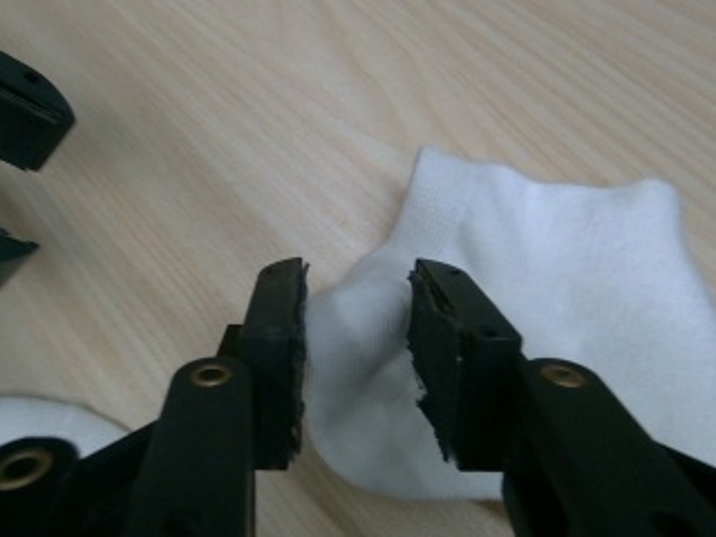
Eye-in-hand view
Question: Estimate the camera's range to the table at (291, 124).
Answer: 0.153 metres

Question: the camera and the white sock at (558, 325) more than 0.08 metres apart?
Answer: yes

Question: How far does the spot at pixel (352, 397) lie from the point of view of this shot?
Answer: 0.090 metres

